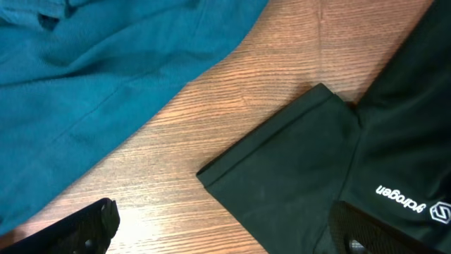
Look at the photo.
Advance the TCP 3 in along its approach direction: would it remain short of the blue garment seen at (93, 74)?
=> yes
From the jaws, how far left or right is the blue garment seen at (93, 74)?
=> left by 4.7 in
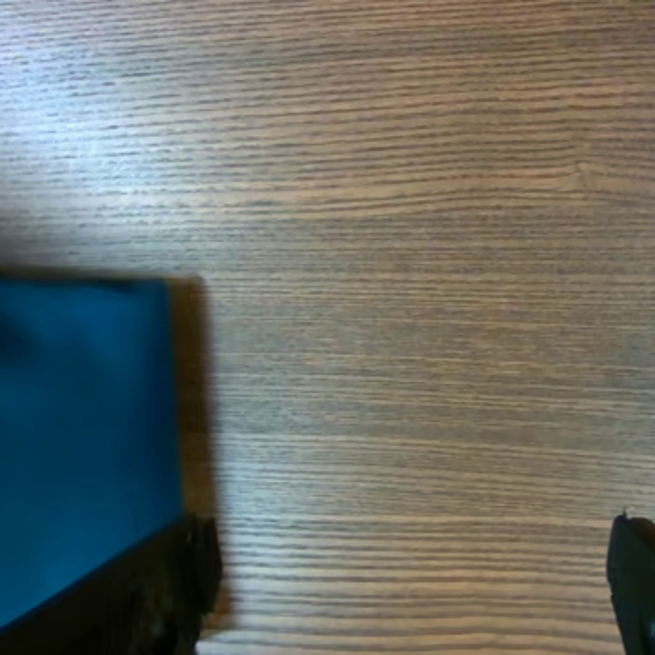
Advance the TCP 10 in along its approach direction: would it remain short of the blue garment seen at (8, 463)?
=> no
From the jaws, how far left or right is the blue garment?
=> left by 6.4 in
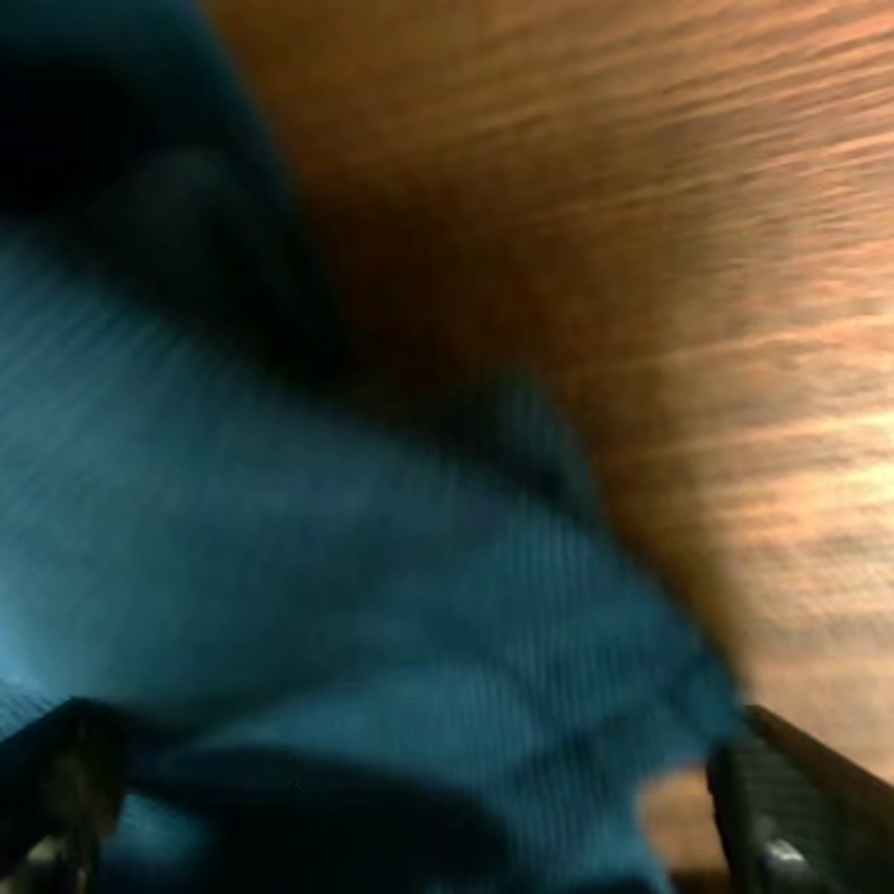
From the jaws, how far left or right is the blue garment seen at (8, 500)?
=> left by 1.8 in
